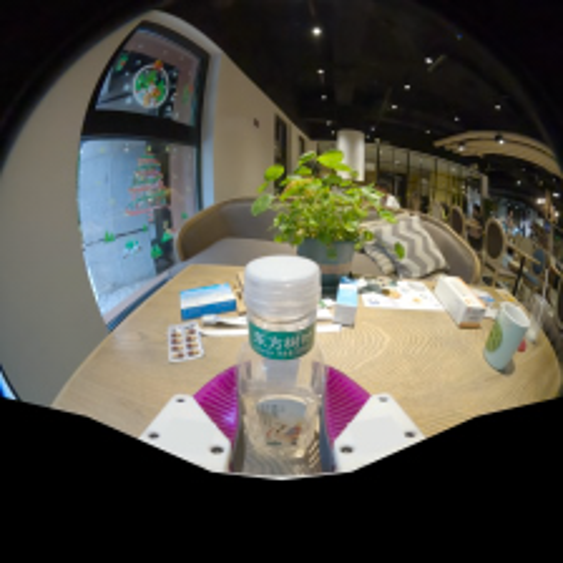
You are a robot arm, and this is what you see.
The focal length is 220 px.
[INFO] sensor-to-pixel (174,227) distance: 137 centimetres
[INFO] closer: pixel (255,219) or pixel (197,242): Pixel (197,242)
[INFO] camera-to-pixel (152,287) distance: 118 centimetres
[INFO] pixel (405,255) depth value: 108 centimetres
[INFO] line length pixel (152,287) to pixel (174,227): 46 centimetres
